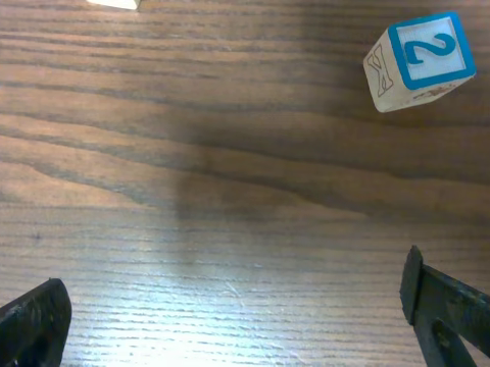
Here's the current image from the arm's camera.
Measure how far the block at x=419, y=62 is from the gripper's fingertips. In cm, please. About 12.2cm
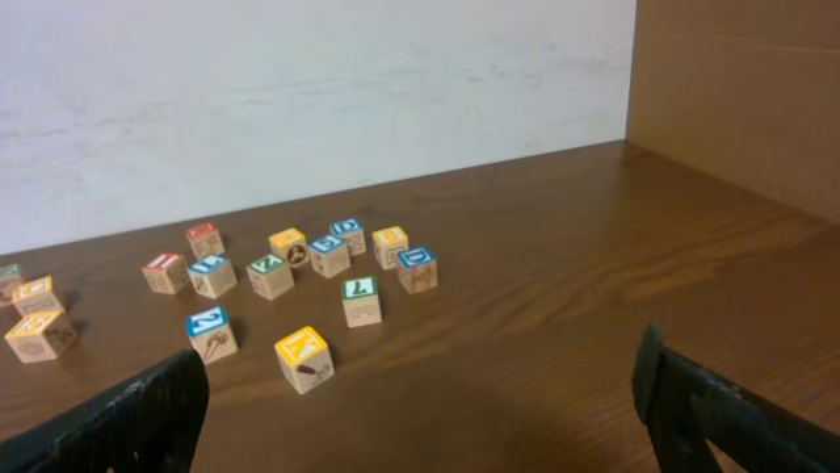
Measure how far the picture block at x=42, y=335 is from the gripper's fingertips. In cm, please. About 40.4cm
